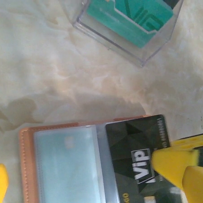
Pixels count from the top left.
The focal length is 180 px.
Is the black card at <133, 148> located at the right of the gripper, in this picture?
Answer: Yes
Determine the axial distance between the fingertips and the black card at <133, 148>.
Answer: 5.7 cm ahead.
